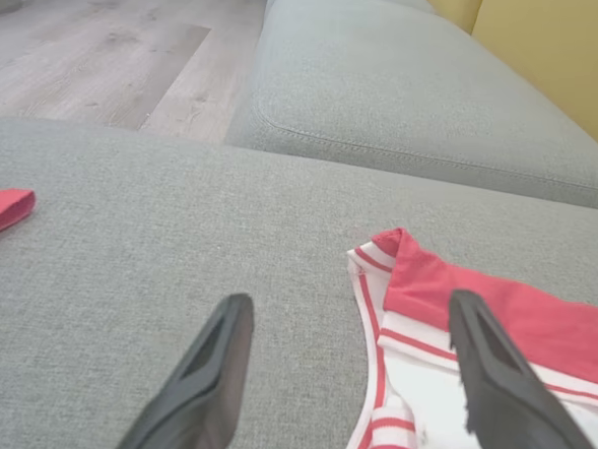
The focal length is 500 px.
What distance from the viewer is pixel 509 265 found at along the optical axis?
312 mm

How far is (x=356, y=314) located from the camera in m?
0.252

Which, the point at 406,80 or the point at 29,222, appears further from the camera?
the point at 406,80

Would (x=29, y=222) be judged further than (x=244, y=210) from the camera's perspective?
No

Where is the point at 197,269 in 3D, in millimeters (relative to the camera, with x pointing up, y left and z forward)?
(-24, 53, 267)

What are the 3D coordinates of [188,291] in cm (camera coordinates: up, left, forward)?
(-3.4, 5.5, 25.2)

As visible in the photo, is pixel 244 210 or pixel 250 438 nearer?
pixel 250 438

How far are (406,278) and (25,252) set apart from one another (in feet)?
0.635

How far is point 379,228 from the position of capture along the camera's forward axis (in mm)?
331

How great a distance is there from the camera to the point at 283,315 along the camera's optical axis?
246 mm

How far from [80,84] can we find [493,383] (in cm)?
158.4

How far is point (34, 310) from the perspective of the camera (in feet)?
0.758

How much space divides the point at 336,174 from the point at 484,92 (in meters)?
0.432

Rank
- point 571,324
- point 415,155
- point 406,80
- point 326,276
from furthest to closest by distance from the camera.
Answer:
point 406,80
point 415,155
point 326,276
point 571,324

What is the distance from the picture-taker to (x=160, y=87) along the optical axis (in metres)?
1.558

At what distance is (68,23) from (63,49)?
12.20 inches

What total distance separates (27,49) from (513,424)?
1880mm

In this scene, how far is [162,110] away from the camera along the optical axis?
4.649 feet

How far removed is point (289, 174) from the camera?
1.317 ft

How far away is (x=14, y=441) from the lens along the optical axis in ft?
0.584

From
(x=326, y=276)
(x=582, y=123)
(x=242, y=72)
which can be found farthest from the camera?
(x=242, y=72)

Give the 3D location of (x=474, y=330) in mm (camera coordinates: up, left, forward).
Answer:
(-19, -32, 87)

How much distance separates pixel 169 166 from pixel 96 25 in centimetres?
188.9
